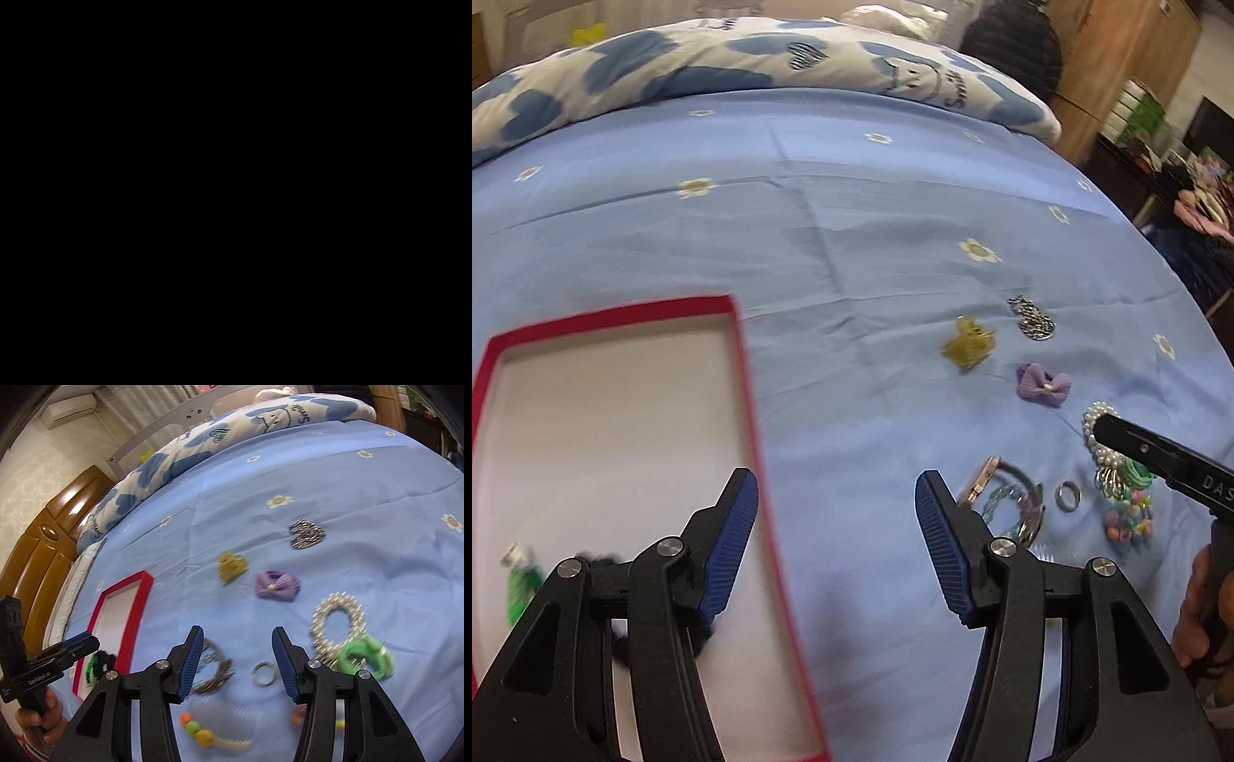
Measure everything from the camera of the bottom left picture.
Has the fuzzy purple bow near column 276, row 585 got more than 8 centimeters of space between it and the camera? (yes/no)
yes

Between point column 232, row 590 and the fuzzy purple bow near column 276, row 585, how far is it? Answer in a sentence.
My estimate is 6.7 centimeters.

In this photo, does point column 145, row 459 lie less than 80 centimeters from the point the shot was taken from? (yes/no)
no

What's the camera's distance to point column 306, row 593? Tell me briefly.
Approximately 18.3 centimeters.

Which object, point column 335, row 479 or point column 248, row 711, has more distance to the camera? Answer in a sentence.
I think point column 335, row 479.

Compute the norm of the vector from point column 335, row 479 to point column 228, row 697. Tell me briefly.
Just about 39.8 centimeters.

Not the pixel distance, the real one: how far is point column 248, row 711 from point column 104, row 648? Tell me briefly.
Roughly 33.6 centimeters.

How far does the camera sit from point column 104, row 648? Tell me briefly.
About 29.3 centimeters.

